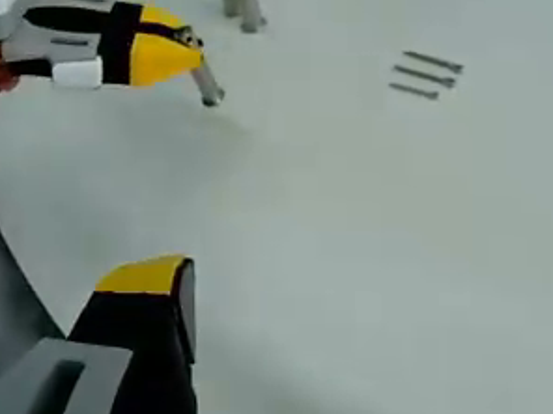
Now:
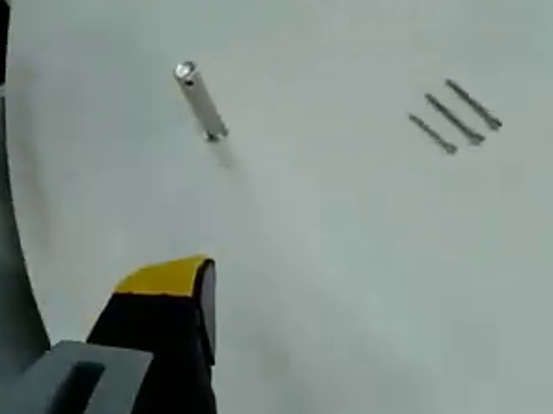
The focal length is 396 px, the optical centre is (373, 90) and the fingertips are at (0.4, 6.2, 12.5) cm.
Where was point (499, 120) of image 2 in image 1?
[459, 64]
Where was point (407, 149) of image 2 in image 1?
[395, 107]
